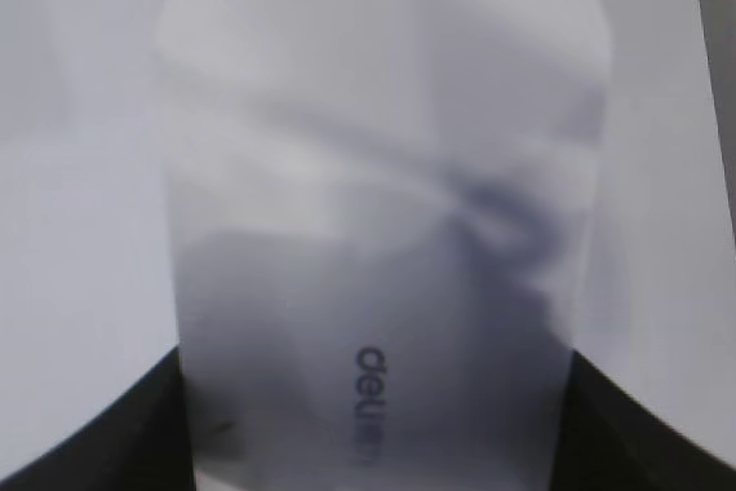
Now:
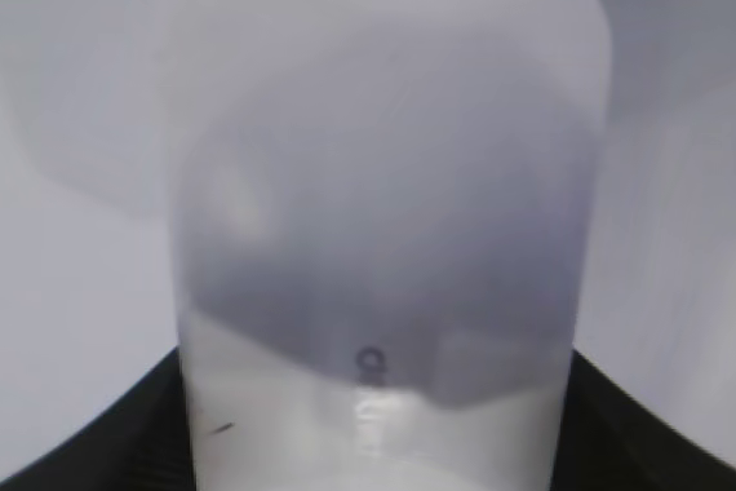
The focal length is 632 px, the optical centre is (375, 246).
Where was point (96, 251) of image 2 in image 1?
[123, 354]
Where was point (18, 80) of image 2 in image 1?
[85, 235]
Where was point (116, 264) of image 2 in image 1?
[137, 363]
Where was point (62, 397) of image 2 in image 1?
hidden
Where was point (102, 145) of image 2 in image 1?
[137, 277]
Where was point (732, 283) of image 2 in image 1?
hidden
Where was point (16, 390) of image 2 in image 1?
hidden
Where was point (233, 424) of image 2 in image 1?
moved
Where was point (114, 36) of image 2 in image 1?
[154, 208]
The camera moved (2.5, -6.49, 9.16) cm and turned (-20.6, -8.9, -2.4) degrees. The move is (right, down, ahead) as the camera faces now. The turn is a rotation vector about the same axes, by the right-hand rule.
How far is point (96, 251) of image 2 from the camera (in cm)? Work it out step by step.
Match in image 1: (123, 354)
Lens distortion: small
With the camera's turn undone = (123, 354) rotated by (20.6, 8.9, 2.4) degrees = (231, 116)
Parallax in x = 231 - 96 = 135 px
Pixels from centre = 231 - 375 = -144 px
Depth = (focal length * move right - pixels from centre * move ahead) / parallax = (632 * 2.5 - (-144) * 9.16) / 135 = (1580 - (-1319.04)) / 135 = 2899.04 / 135 = 21.5 cm
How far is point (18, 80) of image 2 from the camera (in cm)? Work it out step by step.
Match in image 1: (85, 235)
Lens distortion: small
With the camera's turn undone = (85, 235) rotated by (20.6, 8.9, 2.4) degrees = (186, -7)
Parallax in x = 186 - 18 = 168 px
Pixels from centre = 186 - 375 = -189 px
Depth = (focal length * move right - pixels from centre * move ahead) / parallax = (632 * 2.5 - (-189) * 9.16) / 168 = (1580 - (-1731.24)) / 168 = 3311.24 / 168 = 19.7 cm
